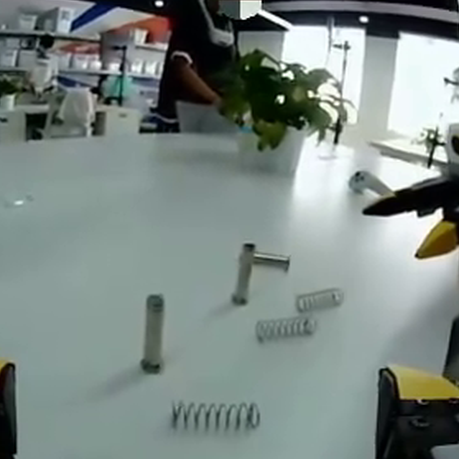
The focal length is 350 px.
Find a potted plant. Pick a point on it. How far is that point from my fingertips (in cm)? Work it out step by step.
Where the fingertips would meet: pixel (214, 371), depth ≈ 11.6 cm
Potted plant: pixel (280, 104), depth ≈ 84.3 cm
Ahead = object depth - fingertip depth = 84.3 - 11.6 = 72.7 cm
Right of the fingertips ≈ 18.9 cm
Down from the fingertips ≈ -32.2 cm
Distance = √(ahead² + right² + down²) = √(72.7² + 18.9² + (-32.2)²) = 81.7 cm
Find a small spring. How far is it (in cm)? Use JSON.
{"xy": [328, 298], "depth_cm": 33.6}
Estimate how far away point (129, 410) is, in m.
0.187
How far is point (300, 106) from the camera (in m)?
0.842
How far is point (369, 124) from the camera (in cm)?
476.8
